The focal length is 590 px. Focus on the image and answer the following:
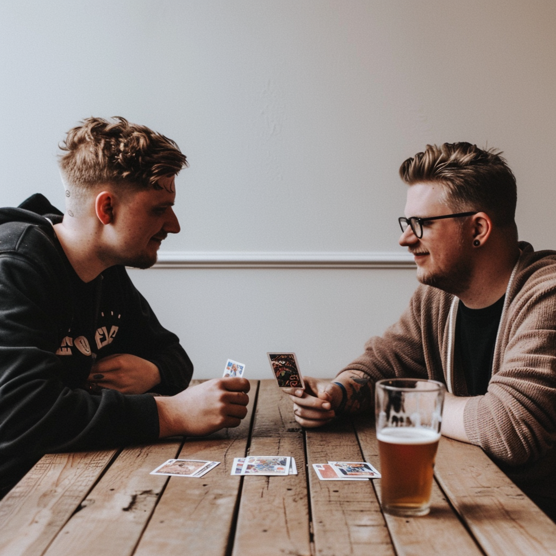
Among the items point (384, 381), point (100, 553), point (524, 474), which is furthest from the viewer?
point (524, 474)

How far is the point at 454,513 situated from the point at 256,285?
218 cm

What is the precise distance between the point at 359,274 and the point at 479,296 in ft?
4.30

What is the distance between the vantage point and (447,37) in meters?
3.01

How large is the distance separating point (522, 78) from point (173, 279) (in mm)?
2078

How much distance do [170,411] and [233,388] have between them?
173 mm

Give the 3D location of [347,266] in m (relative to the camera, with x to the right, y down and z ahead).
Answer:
(0.36, -0.06, 3.07)

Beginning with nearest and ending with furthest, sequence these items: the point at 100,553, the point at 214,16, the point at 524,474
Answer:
the point at 100,553 → the point at 524,474 → the point at 214,16

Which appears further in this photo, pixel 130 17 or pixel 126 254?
pixel 130 17

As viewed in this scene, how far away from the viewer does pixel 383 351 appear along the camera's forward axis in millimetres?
1916

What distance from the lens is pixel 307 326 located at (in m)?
3.10

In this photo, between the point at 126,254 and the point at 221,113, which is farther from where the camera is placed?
the point at 221,113

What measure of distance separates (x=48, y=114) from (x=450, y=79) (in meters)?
2.07

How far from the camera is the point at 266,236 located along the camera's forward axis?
10.0 feet

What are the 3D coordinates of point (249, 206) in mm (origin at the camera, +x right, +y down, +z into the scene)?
(-147, -369, 3051)

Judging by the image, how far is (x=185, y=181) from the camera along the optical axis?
304 cm

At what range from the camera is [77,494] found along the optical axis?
1.05 m

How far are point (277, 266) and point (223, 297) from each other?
32 centimetres

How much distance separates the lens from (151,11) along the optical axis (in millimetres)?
2992

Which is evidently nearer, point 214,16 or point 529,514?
point 529,514

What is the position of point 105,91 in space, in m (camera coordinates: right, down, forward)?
(-0.88, -0.96, 3.03)

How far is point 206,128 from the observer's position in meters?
3.04

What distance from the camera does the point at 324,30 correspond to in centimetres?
300
